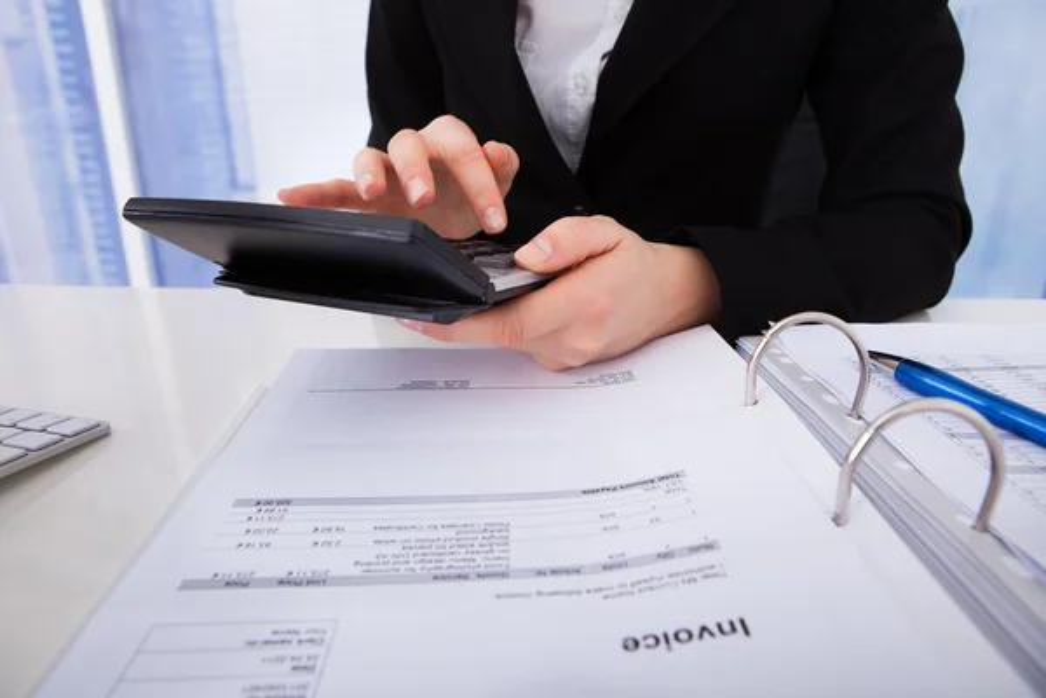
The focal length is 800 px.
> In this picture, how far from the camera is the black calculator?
12.1 inches.
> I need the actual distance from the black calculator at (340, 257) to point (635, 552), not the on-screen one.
6.1 inches.
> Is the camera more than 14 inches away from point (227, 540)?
Nope.
